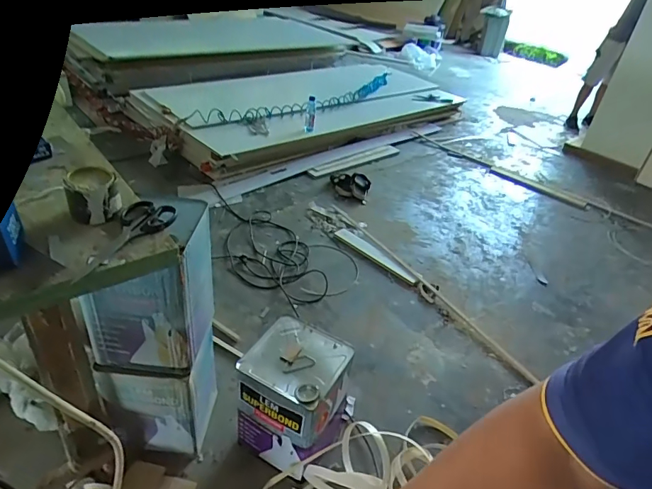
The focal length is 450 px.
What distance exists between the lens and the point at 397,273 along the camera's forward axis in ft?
6.613

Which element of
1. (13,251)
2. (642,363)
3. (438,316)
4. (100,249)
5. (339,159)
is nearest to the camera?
(642,363)

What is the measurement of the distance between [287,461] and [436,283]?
1.059 metres

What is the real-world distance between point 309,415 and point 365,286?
3.015 feet

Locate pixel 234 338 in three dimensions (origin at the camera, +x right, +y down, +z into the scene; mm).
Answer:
(-332, 340, 1616)

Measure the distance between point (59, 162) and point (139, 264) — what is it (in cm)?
33.8

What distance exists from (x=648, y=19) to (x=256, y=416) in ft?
8.504

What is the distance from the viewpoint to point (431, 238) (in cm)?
228.3

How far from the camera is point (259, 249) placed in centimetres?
208.5

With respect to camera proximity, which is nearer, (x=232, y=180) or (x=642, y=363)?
(x=642, y=363)

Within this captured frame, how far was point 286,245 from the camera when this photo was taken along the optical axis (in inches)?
83.20

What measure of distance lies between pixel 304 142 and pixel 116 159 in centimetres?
109.3

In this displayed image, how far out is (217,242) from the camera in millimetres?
2078

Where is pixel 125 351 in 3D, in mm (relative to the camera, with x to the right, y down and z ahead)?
(-464, 247, 1035)

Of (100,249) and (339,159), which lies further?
(339,159)

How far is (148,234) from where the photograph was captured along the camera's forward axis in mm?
661

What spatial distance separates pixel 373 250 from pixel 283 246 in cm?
43.1

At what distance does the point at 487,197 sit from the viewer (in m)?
2.761

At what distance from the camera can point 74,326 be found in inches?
40.70

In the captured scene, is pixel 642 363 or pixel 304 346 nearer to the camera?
pixel 642 363

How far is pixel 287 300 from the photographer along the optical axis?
180.3 cm

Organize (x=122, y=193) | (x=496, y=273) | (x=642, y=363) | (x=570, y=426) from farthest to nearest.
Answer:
(x=496, y=273)
(x=122, y=193)
(x=570, y=426)
(x=642, y=363)

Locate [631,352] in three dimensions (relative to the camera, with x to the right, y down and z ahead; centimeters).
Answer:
(18.6, 6.6, 27.1)
